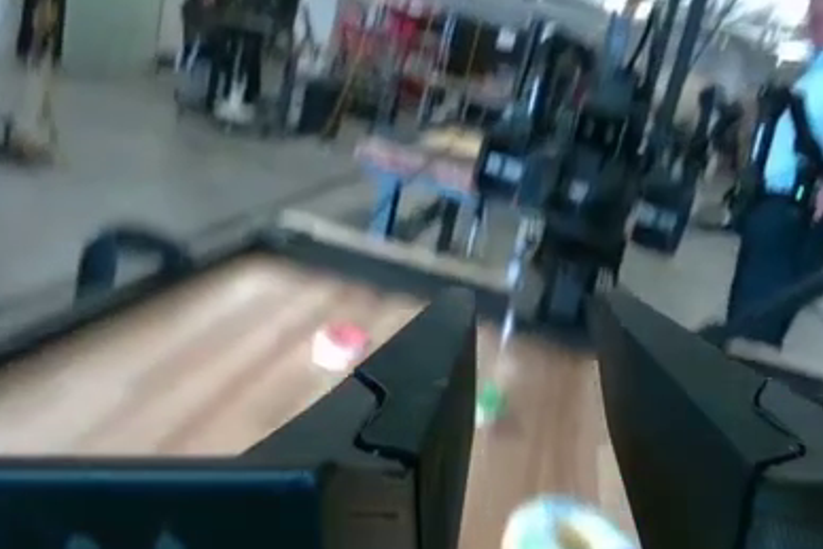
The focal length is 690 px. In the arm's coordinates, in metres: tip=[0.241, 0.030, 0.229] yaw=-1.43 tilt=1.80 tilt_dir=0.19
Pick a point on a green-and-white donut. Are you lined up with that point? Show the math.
Green-and-white donut: at (546, 539)
Spot straight below the gripper: below the image
Offset right in the image ~ 0.065 m
Offset up in the image ~ 0.253 m
Image right, in the arm's axes = (cos(yaw), sin(yaw)) = (cos(-1.43), sin(-1.43)) = (0.140, -0.990)
Image up, in the arm's axes = (-sin(yaw), cos(yaw)) = (0.990, 0.140)
Move = offset right * image right + offset up * image up = 0.065 * (0.140, -0.990) + 0.253 * (0.990, 0.140) = (0.260, -0.029) m
Target = tip + move = (0.241, 0.030) + (0.260, -0.029) = (0.501, 0.001) m
Length of the move = sqrt(0.260**2 + (-0.029)**2) = 0.262 m
Lined up (within 0.02 m)? 0.262 >= 0.02, so no
